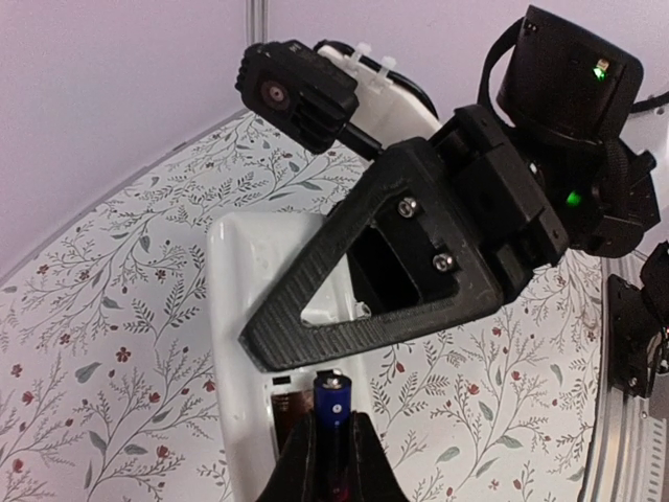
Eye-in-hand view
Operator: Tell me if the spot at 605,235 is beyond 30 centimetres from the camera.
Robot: No
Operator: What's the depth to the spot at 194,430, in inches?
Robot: 10.7 inches
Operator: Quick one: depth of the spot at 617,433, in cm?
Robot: 27.5 centimetres
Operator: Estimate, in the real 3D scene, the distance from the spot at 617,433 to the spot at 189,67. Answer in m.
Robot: 0.817 metres
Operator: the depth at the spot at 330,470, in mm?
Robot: 86 millimetres
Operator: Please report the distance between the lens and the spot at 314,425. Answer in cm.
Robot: 8.6 centimetres
